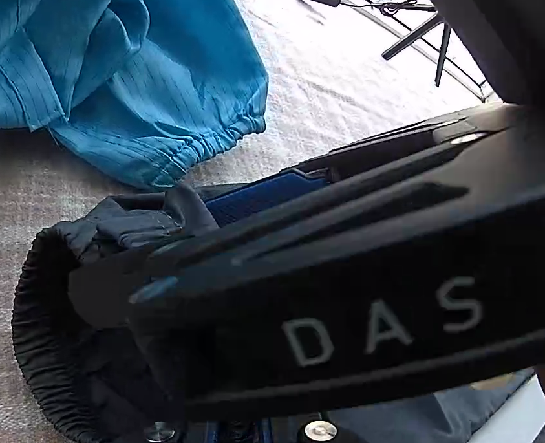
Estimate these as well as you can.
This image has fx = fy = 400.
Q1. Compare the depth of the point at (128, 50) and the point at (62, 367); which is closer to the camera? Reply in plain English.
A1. Going with the point at (62, 367).

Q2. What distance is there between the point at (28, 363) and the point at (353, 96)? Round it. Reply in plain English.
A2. It comes to 0.42m.

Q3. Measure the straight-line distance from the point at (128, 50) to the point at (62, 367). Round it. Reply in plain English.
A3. That's roughly 0.14m.

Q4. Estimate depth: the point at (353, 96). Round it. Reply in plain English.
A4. Close to 0.44m.

